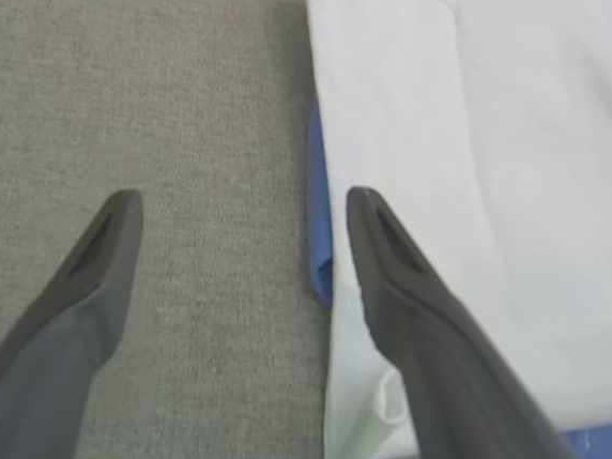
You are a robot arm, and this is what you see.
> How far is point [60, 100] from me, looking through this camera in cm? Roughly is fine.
17
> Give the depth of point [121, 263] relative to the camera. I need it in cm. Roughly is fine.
9
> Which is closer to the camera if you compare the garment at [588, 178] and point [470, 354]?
point [470, 354]
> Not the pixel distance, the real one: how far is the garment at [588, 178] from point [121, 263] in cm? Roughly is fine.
20
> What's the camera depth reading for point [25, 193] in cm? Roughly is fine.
15
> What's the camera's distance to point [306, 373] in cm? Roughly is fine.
16
